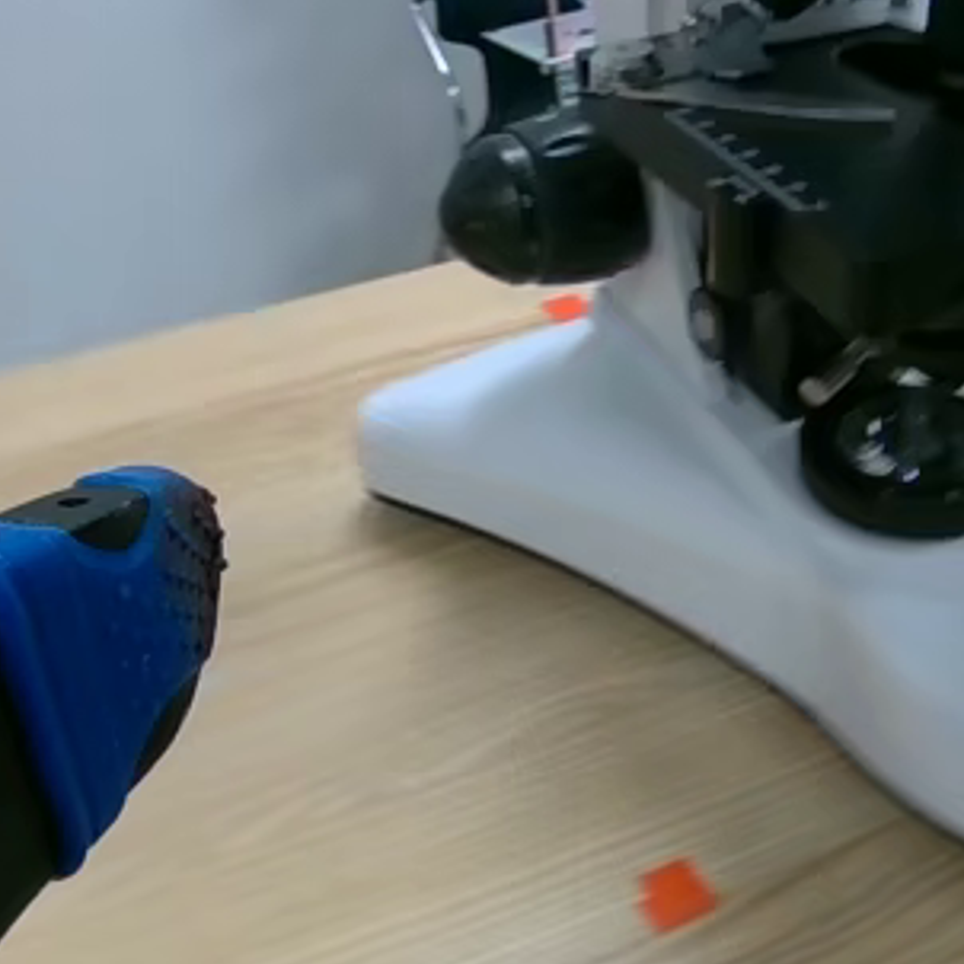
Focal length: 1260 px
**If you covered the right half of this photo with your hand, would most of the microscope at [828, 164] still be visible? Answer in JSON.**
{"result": "no"}

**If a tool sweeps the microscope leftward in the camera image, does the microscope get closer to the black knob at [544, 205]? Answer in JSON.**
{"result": "yes"}

